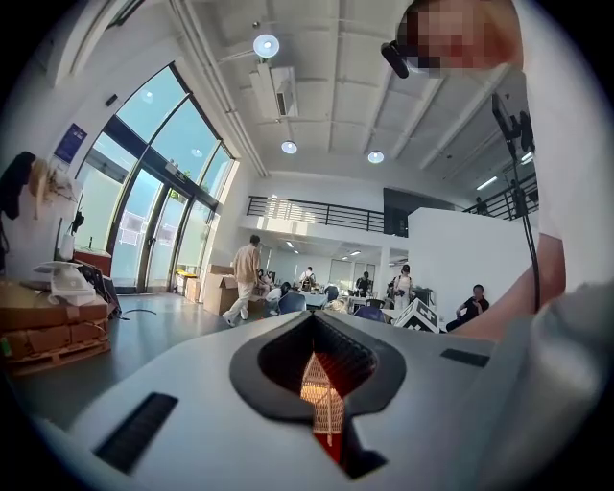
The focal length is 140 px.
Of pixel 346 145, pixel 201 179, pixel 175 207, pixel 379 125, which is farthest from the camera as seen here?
pixel 346 145

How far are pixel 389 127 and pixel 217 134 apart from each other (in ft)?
17.69

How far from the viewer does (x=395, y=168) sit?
4979mm

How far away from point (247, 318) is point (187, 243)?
2.40m

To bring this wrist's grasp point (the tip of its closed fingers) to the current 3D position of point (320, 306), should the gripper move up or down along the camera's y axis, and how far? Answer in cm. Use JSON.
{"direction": "down", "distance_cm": 132.7}

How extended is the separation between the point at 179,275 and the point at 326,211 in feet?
15.47

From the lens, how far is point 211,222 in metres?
3.71

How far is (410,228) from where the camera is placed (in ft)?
14.40

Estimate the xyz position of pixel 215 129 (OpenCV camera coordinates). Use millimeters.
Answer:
(-2520, -3088, 2930)

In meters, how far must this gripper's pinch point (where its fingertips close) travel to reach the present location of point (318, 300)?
3.13

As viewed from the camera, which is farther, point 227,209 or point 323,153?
point 323,153

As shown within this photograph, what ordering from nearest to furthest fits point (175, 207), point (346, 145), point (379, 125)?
point (175, 207) → point (379, 125) → point (346, 145)

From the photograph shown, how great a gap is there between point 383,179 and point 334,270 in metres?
4.67

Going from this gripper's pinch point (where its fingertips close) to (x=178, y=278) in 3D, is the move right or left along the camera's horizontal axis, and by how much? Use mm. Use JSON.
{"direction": "left", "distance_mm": 2988}

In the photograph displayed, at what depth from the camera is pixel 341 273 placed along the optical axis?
7097 millimetres

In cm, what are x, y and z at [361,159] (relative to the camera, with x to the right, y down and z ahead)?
(207.1, -331.6, 507.5)

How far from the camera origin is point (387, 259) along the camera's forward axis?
179.30 inches

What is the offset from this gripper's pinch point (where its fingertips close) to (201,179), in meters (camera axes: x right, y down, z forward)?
(-2.694, -1.669, 2.902)

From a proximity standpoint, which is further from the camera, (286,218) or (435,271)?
(286,218)

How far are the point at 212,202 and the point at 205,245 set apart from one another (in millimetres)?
1203

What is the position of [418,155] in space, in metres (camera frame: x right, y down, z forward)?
(4.362, -3.491, 4.416)

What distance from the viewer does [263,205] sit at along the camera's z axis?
16.783ft

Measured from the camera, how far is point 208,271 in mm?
2742

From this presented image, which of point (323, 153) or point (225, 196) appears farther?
point (323, 153)

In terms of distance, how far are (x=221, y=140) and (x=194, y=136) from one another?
93.7 cm

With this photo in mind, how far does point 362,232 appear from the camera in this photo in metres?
4.68

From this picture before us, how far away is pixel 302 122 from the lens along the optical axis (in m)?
3.99
